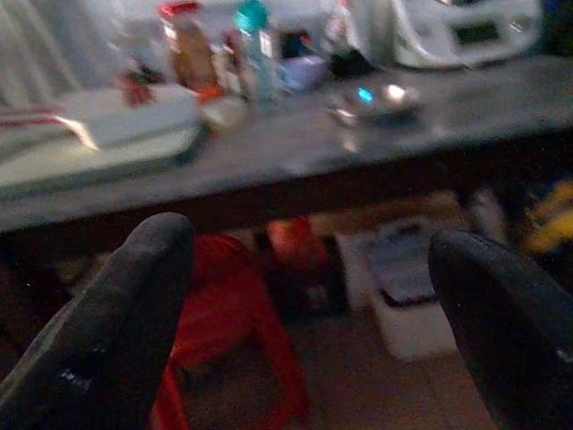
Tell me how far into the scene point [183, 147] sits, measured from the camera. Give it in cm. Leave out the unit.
52.8
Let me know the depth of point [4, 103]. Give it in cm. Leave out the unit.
100.5
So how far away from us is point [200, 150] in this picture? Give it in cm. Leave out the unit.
57.4
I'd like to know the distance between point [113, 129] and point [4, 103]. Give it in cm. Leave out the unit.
66.1
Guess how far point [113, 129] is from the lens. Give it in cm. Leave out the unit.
60.3
